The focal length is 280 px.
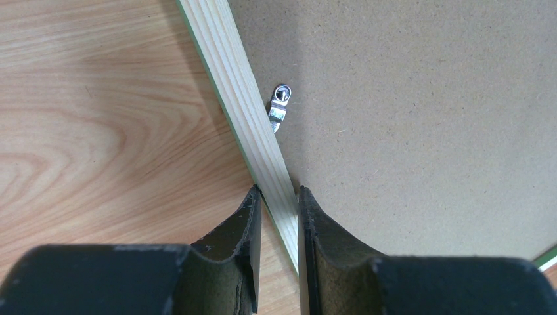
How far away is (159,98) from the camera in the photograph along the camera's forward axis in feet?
0.391

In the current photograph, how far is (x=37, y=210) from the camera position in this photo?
0.119 metres

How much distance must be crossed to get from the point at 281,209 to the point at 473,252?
207mm

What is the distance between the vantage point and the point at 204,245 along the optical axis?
75mm

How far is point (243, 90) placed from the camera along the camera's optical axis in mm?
122

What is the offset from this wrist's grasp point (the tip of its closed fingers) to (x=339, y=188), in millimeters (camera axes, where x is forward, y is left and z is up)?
(17, -34, 1)

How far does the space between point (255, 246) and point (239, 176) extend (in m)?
0.048

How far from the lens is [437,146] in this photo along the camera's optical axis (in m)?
0.180

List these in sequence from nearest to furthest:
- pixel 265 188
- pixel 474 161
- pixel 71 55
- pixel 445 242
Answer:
pixel 71 55
pixel 265 188
pixel 474 161
pixel 445 242

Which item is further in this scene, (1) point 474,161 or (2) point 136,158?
(1) point 474,161

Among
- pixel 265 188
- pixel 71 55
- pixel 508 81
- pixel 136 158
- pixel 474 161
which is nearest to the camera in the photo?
pixel 71 55

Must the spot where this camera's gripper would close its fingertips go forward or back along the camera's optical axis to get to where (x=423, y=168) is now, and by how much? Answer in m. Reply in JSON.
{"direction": "forward", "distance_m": 0.035}

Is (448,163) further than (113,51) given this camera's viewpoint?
Yes

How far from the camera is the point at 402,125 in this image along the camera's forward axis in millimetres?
163

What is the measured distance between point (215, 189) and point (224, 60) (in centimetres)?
6.5

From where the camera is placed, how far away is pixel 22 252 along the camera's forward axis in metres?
0.124

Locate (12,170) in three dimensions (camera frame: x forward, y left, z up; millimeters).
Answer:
(110, 107, -4)

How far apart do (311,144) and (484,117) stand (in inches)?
4.93

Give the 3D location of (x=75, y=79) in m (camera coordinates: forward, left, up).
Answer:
(0.106, 0.078, 0.031)

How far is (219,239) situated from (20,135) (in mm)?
92

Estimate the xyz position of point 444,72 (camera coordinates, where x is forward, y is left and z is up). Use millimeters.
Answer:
(158, -91, 49)

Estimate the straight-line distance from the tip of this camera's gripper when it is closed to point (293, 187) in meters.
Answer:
0.010

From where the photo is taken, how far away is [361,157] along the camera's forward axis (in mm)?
162

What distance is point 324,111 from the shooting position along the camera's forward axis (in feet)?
0.467

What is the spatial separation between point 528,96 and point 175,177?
0.763 feet

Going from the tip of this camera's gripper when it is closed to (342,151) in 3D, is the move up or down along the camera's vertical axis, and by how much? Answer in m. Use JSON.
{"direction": "up", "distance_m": 0.022}
